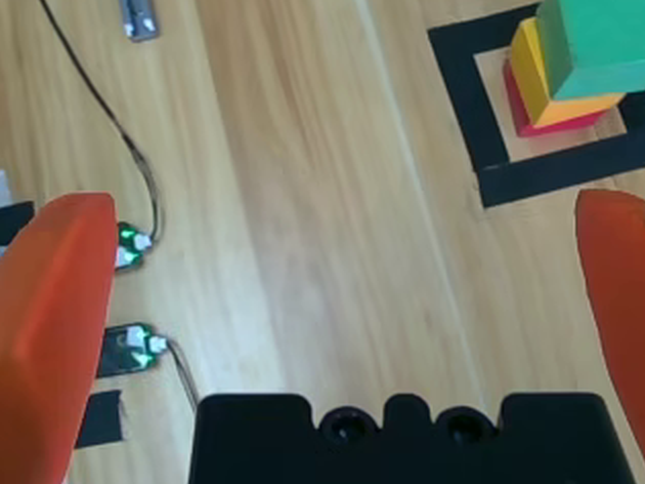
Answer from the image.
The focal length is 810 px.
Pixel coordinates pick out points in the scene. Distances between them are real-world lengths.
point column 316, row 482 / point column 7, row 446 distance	0.045 m
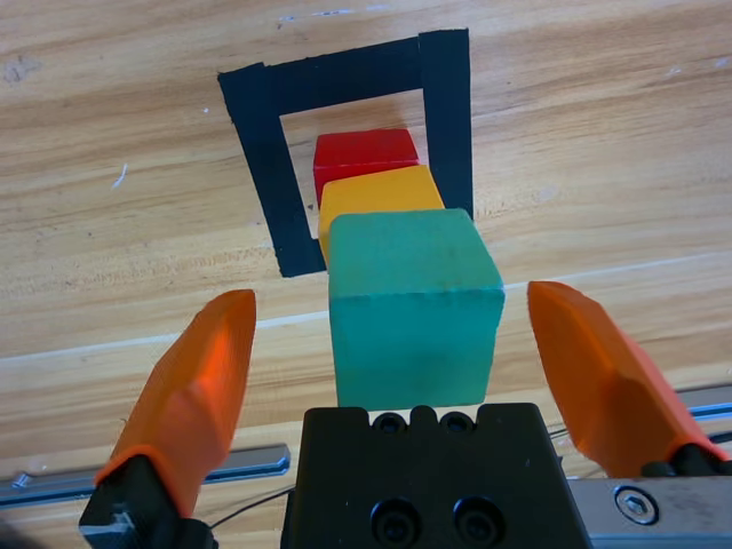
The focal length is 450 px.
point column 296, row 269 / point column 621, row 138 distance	0.168 m
